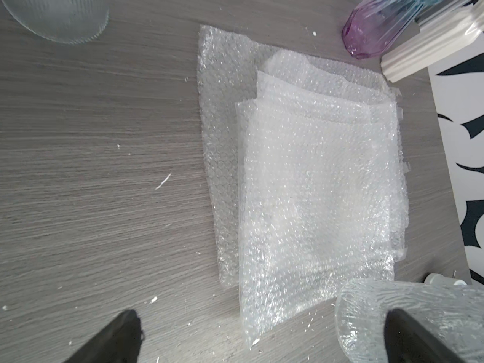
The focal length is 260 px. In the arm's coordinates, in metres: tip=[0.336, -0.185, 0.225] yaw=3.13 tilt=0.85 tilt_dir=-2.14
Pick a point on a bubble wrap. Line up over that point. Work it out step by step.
Bubble wrap: at (313, 183)
Going straight down, the gripper lands at: (157, 273)
Error right in the image ~ 0.214 m
Error up in the image ~ 0.111 m
Image right, in the arm's axes = (cos(yaw), sin(yaw)) = (cos(3.13), sin(3.13)) = (-1.000, 0.012)
Image up, in the arm's axes = (-sin(yaw), cos(yaw)) = (-0.012, -1.000)
Move = error right * image right + error up * image up = 0.214 * (-1.000, 0.012) + 0.111 * (-0.012, -1.000) = (-0.215, -0.108) m
Goal = tip + move = (0.336, -0.185) + (-0.215, -0.108) = (0.121, -0.293) m
Distance to move = sqrt((-0.215)**2 + (-0.108)**2) = 0.241 m
Lined up before the move (within 0.02 m)? 0.241 >= 0.02, so no
